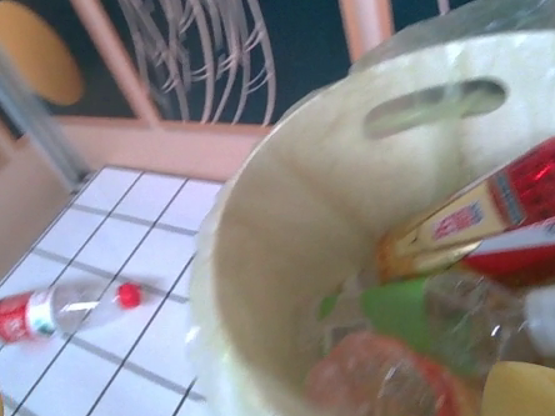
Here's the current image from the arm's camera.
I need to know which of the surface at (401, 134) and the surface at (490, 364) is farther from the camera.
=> the surface at (401, 134)
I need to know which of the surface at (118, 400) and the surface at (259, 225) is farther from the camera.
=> the surface at (118, 400)
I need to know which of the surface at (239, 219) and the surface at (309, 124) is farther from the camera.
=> the surface at (309, 124)
